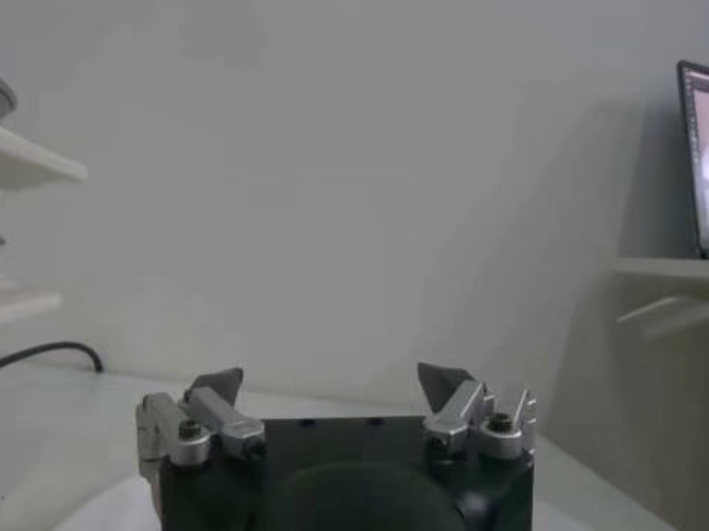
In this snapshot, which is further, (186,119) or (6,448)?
(186,119)

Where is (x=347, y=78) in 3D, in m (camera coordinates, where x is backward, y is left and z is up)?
(-0.547, 0.009, 0.213)

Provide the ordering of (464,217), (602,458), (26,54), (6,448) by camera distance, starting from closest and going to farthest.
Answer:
(6,448)
(26,54)
(464,217)
(602,458)

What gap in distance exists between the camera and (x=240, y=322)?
53.9 centimetres

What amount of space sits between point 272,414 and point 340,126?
0.33 metres

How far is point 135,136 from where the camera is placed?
1.620 feet

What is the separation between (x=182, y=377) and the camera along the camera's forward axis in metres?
0.53

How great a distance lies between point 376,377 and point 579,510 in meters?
0.25

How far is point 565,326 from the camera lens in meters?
0.66

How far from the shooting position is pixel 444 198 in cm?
59.5

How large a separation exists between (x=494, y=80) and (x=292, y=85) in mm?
250

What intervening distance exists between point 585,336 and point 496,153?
28.2 cm

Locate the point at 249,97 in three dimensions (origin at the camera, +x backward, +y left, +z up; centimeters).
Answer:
(-52.0, 11.7, 18.5)

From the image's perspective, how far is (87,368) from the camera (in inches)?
19.67

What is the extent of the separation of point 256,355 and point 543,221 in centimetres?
40.4

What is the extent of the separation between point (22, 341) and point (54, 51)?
0.31 metres

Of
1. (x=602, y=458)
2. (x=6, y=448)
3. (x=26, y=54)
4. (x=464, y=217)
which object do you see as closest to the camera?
(x=6, y=448)

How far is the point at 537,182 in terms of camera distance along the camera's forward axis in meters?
0.63

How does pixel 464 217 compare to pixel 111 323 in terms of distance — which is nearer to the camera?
pixel 111 323

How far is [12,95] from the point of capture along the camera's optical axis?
0.690ft

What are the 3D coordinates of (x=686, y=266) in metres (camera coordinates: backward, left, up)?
(-0.524, -0.349, -0.001)

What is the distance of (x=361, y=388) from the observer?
1.917 ft

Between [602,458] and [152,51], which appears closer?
[152,51]
